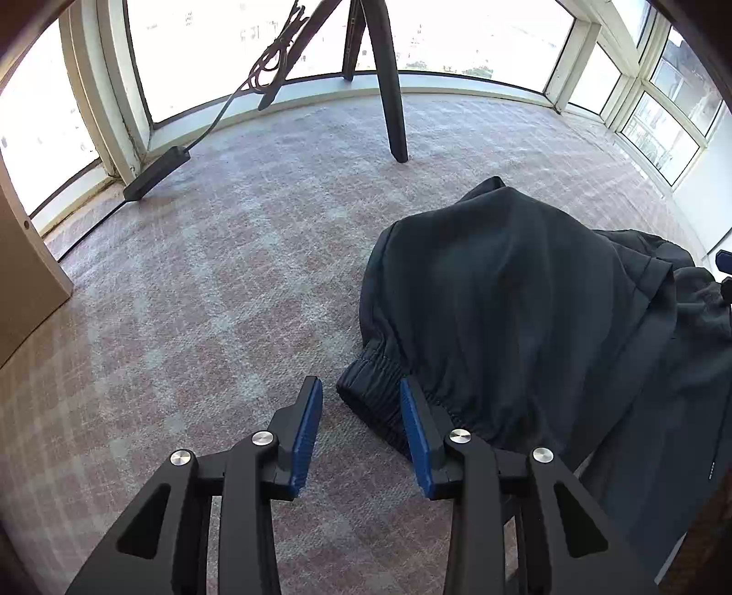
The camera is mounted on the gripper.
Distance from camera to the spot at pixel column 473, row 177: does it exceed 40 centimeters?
no
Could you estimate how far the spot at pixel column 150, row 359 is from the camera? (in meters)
The camera is 0.112 meters from the spot at pixel column 150, row 359.
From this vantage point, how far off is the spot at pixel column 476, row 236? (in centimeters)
13.2 centimeters or so.
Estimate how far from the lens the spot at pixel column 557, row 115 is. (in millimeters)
About 404 millimeters from the camera.
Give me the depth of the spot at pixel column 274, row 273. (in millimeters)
It's 140 millimeters away.
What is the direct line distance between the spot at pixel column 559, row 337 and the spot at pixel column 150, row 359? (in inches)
Just about 8.1 inches.
